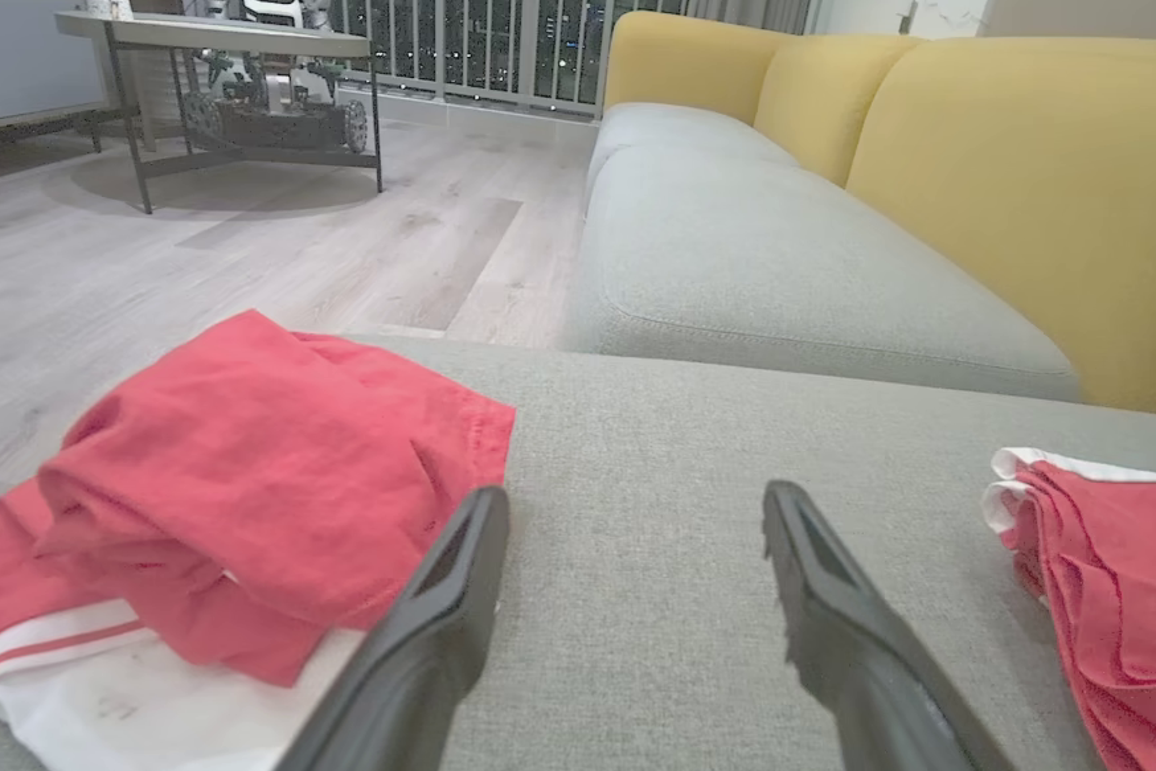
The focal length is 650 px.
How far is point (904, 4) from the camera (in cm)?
193.4
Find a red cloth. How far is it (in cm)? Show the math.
Pixel: (240, 503)
Opposite edges: (95, 404), (323, 631)
Size in the image = √((323 − 95)² + (631 − 404)²) = 322 px
Physical size ≈ 10.0 cm
Distance = focal length × physical size ÷ size in the image = 650 × 10.0 ÷ 322 = 20.2 cm
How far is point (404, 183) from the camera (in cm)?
216.3
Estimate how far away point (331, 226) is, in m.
1.72
